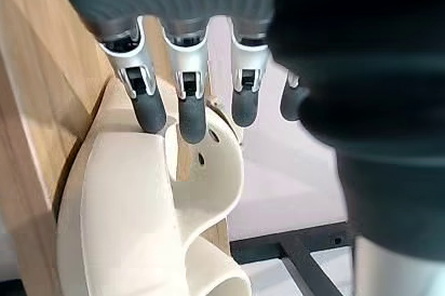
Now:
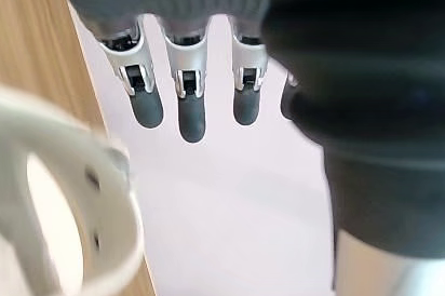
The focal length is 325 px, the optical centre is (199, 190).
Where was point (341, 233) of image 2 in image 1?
on the gripper
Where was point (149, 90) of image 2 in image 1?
on the gripper
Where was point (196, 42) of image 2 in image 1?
on the gripper
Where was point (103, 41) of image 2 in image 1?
on the gripper
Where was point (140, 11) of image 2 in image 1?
on the gripper
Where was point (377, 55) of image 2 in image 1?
on the gripper
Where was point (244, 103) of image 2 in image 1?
on the gripper
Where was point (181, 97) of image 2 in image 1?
on the gripper
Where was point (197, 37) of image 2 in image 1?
on the gripper
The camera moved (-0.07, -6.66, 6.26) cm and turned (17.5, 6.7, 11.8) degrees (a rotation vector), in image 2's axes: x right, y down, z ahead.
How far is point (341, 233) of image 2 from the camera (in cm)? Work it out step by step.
In image 1: it moves with the camera, so can't triangulate
Estimated depth ≈ 6.7 cm
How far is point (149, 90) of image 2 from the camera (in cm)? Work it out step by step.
In image 1: it moves with the camera, so can't triangulate
Estimated depth ≈ 13.6 cm
